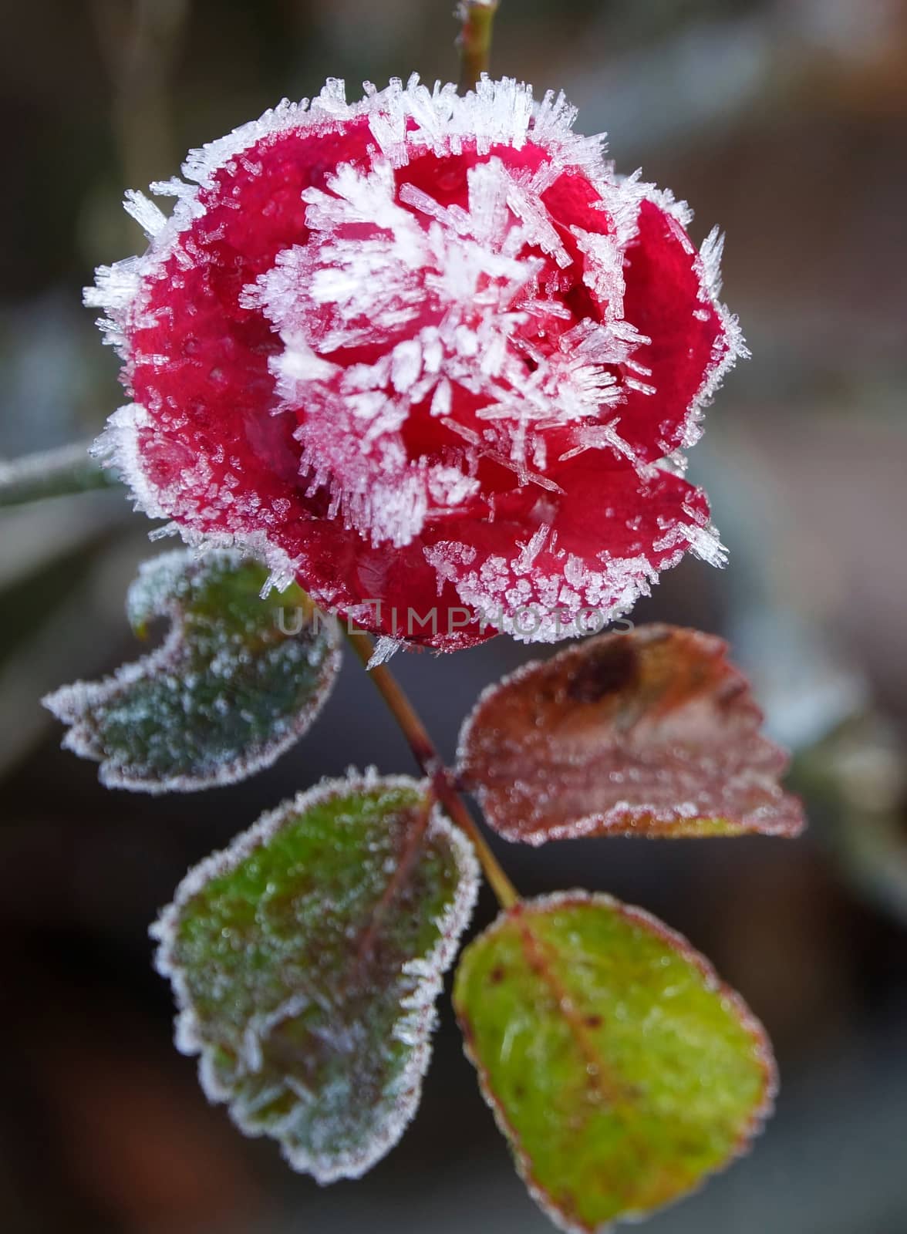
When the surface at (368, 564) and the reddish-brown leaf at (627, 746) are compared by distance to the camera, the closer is the surface at (368, 564).
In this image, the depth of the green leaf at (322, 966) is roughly 12.5 centimeters.
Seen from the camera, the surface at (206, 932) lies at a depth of 12.4 centimeters.
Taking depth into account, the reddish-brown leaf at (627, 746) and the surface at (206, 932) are 3.5 centimeters apart.
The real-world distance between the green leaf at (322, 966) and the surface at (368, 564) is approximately 3.6 centimeters.
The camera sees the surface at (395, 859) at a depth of 12.8 centimeters.
